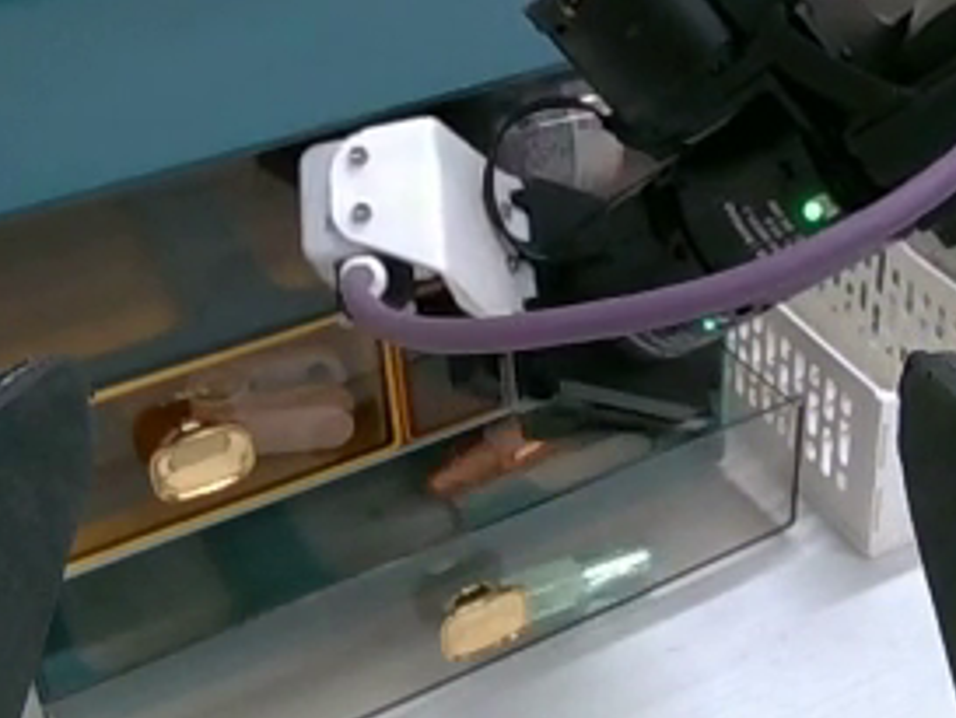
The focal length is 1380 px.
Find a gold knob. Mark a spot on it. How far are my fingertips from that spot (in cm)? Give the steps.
Where the fingertips would meet: pixel (481, 382), depth ≈ 14.9 cm
Gold knob: pixel (492, 614), depth ≈ 52.9 cm
Forward = object depth - fingertip depth = 52.9 - 14.9 = 38.0 cm
Right of the fingertips ≈ -1.1 cm
Down from the fingertips ≈ 13.1 cm
Straight-line distance = √(forward² + right² + down²) = √(38.0² + (-1.1)² + 13.1²) = 40.2 cm
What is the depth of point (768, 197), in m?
0.385
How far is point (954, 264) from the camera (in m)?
0.700
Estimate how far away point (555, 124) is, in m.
0.522
